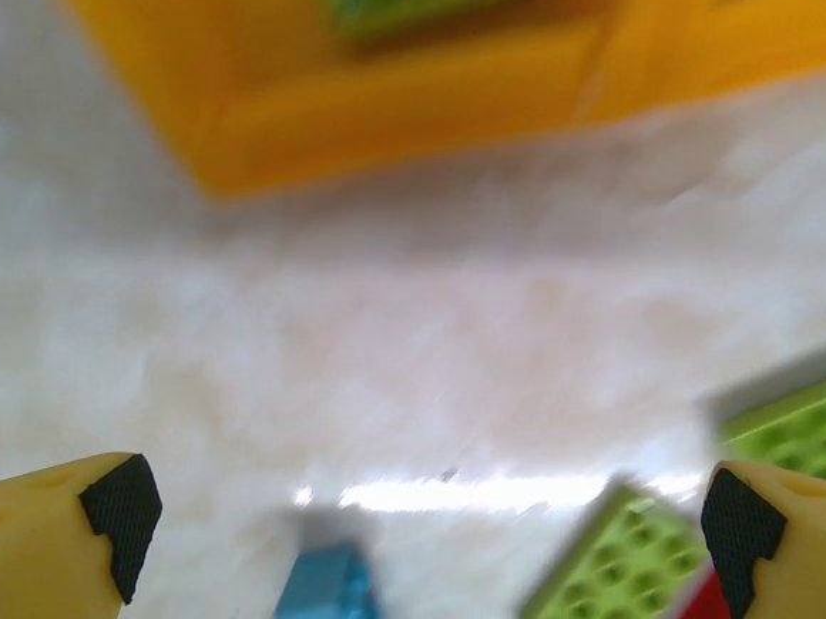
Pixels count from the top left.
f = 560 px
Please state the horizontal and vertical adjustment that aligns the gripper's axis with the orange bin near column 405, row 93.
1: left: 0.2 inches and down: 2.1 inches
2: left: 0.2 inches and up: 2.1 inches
2

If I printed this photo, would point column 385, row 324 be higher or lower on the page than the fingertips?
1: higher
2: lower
1

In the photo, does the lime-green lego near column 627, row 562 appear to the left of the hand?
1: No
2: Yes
1

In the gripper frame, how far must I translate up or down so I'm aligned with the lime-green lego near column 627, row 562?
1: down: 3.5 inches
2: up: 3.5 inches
1

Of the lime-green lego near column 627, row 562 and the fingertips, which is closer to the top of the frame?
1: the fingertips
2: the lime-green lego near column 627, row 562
1

